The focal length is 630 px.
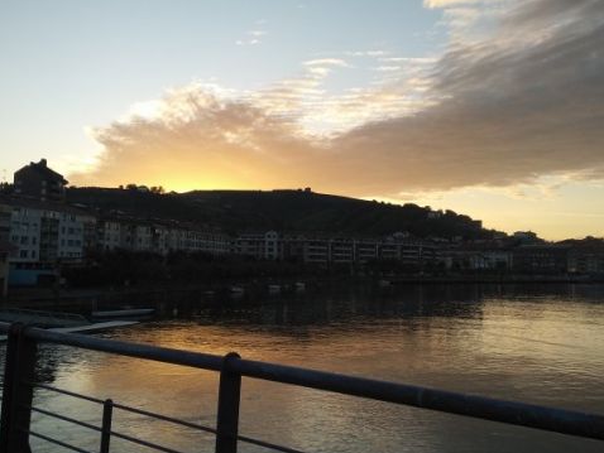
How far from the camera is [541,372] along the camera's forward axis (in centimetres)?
3235

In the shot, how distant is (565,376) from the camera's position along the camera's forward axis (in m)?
31.5

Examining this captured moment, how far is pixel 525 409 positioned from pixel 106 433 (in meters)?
2.10

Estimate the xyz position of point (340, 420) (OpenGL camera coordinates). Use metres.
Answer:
(1.34, -6.70, -21.82)

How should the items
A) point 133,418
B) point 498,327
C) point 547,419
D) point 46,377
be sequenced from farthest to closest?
1. point 498,327
2. point 46,377
3. point 133,418
4. point 547,419

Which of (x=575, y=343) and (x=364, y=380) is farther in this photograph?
(x=575, y=343)

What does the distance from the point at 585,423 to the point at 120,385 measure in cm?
2765

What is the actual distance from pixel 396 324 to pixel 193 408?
33.3 meters

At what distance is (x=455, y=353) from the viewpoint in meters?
38.6

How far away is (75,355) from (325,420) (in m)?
19.2

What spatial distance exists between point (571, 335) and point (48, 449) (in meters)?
42.9

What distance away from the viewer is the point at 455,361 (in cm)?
3565

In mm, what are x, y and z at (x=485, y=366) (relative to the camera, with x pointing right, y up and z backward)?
(9951, -7591, -33982)

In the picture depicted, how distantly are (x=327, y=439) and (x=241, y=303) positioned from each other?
53.6 metres

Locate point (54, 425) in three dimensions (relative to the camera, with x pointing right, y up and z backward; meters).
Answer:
(-8.01, -6.49, -20.87)

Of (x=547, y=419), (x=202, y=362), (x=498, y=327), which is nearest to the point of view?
(x=547, y=419)

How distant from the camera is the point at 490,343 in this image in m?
43.3

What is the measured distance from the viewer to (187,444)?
63.8 ft

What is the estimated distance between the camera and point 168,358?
282 cm

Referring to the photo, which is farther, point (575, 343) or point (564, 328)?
point (564, 328)

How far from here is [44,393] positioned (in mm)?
26042

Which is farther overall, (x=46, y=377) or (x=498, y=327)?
(x=498, y=327)

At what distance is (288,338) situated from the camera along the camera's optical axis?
43.1m
